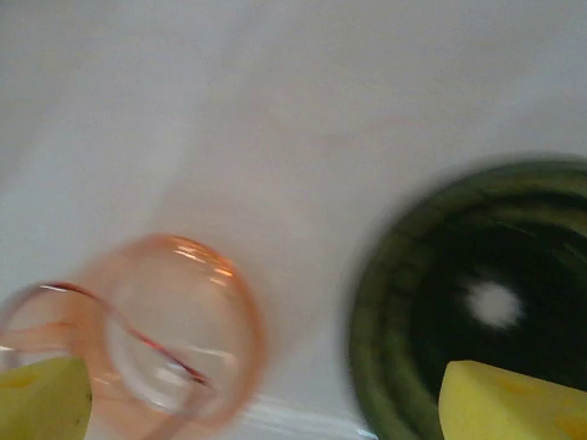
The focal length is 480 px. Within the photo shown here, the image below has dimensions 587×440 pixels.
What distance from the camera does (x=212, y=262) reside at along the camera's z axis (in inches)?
9.58

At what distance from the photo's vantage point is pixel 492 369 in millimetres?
88

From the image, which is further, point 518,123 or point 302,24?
point 302,24

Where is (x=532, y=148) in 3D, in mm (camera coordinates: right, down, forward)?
(100, -30, 208)

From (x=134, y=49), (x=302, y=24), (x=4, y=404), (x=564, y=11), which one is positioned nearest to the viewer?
(x=4, y=404)

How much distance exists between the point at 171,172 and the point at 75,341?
0.11m

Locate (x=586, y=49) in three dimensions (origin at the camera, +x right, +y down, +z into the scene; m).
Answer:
(0.120, -0.070, 0.203)

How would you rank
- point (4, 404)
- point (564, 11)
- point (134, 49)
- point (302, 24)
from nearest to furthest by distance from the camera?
1. point (4, 404)
2. point (564, 11)
3. point (302, 24)
4. point (134, 49)

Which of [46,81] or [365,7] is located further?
[46,81]

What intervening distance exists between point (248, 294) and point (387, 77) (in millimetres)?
123

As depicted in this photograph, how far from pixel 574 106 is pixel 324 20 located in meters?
0.12

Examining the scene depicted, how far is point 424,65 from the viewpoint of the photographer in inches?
8.63

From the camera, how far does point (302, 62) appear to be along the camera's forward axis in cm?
23.4

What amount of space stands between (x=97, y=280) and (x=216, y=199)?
8.5 cm

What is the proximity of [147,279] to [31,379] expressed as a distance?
17.9 centimetres

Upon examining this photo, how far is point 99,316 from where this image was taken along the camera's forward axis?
26.1 cm

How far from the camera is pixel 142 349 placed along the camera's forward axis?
0.25 metres

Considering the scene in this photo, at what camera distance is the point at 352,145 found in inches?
8.94

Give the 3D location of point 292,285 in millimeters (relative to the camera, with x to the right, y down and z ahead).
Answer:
(-1, 32, 233)

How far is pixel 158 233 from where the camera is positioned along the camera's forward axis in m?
0.25

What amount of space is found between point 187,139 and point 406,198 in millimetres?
115

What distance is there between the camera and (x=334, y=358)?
228 millimetres

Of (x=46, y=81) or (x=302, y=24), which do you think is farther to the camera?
(x=46, y=81)
